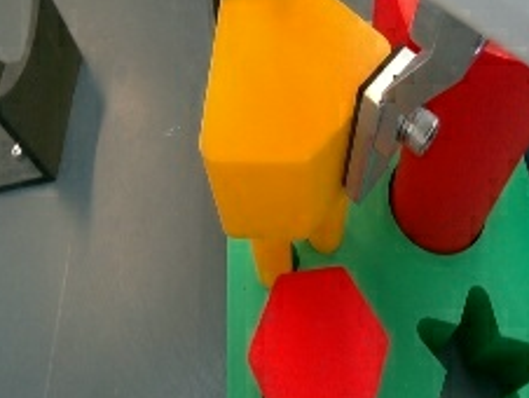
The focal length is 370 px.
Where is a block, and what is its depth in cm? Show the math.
Location: (317, 357)
Edges: (250, 347), (379, 380)
Span in the image = √((379 − 250)² + (380 − 347)²) = 133 px
Physical span ≈ 4.6 cm
Depth = focal length × physical span / span in the image = 370 × 4.6 / 133 = 12.8 cm
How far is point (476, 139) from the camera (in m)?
0.135
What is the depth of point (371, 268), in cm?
19.2
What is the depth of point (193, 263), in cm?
26.0
